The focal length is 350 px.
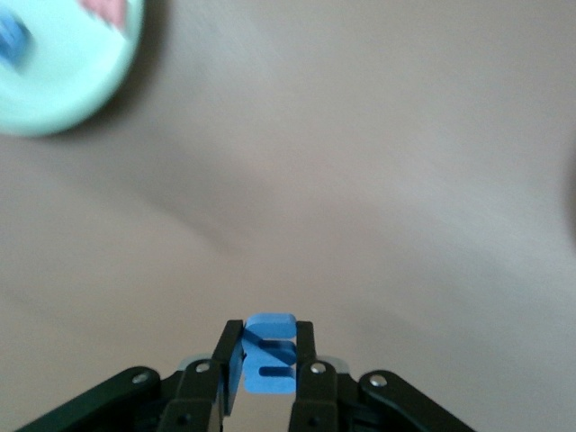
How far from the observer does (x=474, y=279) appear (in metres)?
0.278

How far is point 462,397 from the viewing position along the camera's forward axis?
0.303 m

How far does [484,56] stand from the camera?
24.2cm

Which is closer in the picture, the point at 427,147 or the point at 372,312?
the point at 427,147

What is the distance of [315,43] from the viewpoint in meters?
0.248

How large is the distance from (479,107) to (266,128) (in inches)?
6.10

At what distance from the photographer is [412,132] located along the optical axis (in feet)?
0.842

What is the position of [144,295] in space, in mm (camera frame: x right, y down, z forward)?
(-128, 66, 303)

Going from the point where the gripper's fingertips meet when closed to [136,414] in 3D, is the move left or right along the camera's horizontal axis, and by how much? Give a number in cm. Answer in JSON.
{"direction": "left", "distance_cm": 3.6}

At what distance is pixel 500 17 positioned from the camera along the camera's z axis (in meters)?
0.235

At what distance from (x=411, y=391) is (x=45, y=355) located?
35.5 centimetres

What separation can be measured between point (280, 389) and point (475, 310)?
0.678 ft

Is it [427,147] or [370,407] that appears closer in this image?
[370,407]

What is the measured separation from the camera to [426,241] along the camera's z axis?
0.899ft

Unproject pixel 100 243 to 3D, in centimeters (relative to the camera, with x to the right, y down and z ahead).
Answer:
(-16.2, 2.0, 29.5)

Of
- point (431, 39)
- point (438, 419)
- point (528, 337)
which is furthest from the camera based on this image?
point (528, 337)

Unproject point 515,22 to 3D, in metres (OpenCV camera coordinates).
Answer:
(0.153, -0.135, 0.236)

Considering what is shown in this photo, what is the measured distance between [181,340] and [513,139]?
0.315m

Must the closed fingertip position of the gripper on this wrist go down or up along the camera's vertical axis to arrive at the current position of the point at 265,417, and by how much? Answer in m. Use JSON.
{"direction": "down", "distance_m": 0.122}

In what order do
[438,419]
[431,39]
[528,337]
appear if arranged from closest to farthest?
1. [438,419]
2. [431,39]
3. [528,337]

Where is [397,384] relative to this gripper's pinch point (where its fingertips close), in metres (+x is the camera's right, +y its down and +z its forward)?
(0.043, -0.011, -0.057)

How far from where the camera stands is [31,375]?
1.088ft

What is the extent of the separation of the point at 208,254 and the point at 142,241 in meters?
0.057

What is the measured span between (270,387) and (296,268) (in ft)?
0.468

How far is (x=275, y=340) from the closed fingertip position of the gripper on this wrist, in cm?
2.2

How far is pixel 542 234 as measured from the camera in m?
0.266
